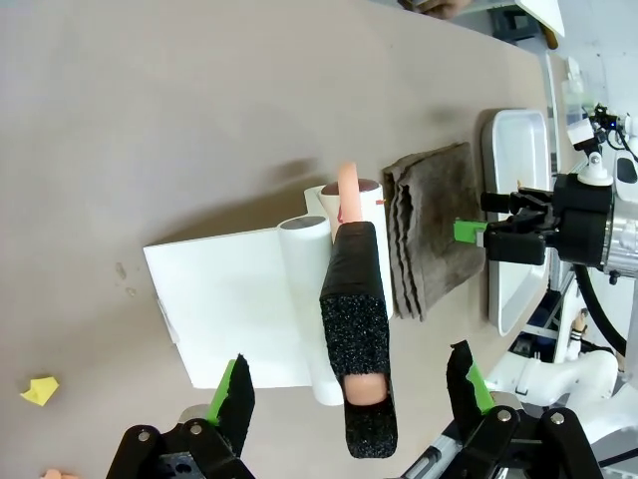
camera depth of the white stand at [230, 300]: 19.8cm.
pixel [119, 175] camera distance: 17.7cm.
d(pixel [269, 446], pixel [388, 170]): 27.1cm.
pixel [84, 317] observed depth: 17.4cm.
depth order pixel [396, 310] vs pixel [388, 170] - farther: Pixel [396, 310].
